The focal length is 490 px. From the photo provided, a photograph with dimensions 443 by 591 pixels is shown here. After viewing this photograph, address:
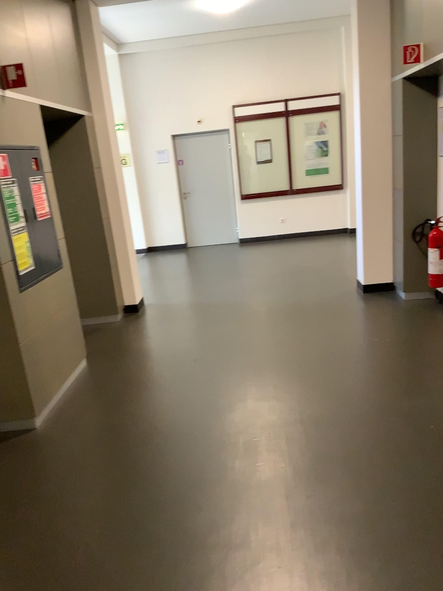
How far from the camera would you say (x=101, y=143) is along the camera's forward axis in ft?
15.9

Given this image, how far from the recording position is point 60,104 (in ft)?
13.6

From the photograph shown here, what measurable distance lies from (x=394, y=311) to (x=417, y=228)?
2.68 ft

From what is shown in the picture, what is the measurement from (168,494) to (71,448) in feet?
2.63

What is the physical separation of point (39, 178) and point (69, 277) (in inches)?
34.9

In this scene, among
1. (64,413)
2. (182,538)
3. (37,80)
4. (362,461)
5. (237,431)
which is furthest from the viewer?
(37,80)

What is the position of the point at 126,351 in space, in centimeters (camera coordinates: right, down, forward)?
(-83, 55, 434)

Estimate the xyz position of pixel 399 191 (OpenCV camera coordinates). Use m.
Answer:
(1.69, -0.92, 4.65)

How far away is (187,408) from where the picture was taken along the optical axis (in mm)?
3213

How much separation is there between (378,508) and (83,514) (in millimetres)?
1366

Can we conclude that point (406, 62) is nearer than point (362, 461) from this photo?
No

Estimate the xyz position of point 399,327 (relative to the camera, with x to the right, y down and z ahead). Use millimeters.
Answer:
(1524, 331, 4184)

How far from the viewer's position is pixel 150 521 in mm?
2234

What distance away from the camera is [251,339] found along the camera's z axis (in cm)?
432

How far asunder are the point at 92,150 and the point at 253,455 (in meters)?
3.43

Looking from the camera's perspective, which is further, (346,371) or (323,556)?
(346,371)

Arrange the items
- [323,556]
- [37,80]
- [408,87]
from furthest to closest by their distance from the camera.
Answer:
[408,87], [37,80], [323,556]

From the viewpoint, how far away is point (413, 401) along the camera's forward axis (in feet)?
9.87

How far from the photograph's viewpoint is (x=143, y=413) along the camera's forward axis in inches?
126

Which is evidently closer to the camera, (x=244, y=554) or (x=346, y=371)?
(x=244, y=554)

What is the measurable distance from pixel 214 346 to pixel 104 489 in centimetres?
191

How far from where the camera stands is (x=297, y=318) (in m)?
4.71

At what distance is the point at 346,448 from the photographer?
2633 millimetres
